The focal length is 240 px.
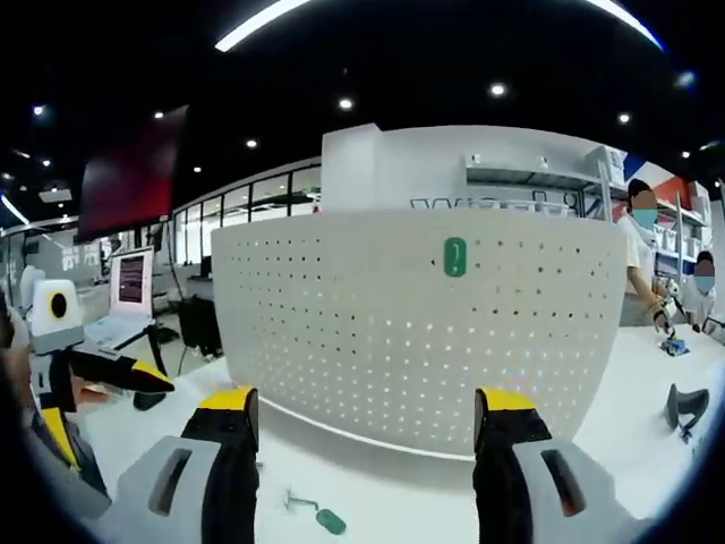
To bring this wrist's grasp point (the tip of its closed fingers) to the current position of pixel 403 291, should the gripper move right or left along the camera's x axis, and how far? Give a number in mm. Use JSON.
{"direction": "right", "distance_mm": 34}

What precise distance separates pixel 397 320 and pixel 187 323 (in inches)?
106.28

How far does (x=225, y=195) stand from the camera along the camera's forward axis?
4448mm

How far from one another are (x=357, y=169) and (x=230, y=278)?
2485 millimetres

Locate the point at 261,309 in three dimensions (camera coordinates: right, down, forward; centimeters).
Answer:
(-18.5, 5.2, 39.1)

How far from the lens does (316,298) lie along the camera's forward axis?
337 mm

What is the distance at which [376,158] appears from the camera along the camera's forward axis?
2.506 m

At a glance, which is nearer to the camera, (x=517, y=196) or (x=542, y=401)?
(x=542, y=401)

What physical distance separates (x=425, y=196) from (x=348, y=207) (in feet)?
2.896

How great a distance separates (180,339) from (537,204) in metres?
4.198

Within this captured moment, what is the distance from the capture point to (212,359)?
1.999 metres

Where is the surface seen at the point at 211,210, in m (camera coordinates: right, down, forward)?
(-3.667, -1.664, 4.636)

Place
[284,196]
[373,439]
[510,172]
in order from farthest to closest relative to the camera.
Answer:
[284,196]
[510,172]
[373,439]

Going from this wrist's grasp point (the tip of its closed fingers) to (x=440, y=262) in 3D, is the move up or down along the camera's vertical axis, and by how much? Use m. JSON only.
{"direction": "up", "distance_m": 0.076}

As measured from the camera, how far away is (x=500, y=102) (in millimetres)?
1883

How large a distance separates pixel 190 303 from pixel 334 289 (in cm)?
253.8

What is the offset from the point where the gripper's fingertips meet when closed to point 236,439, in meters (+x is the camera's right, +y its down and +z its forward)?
(-0.054, -0.004, -0.071)

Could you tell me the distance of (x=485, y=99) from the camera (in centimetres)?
190.3

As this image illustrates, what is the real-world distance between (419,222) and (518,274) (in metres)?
0.129

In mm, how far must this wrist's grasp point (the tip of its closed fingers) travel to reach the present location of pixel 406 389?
204

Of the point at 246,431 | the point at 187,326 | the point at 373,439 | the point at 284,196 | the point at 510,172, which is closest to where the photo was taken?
the point at 246,431

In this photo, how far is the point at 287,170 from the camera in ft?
12.423

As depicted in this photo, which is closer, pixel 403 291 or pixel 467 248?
pixel 467 248

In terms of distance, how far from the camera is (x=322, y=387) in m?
0.361

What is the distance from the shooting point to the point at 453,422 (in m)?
0.282

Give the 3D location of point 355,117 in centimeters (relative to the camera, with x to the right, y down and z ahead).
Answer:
(-14.4, -212.2, 259.0)

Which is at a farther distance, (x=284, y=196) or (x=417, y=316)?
(x=284, y=196)
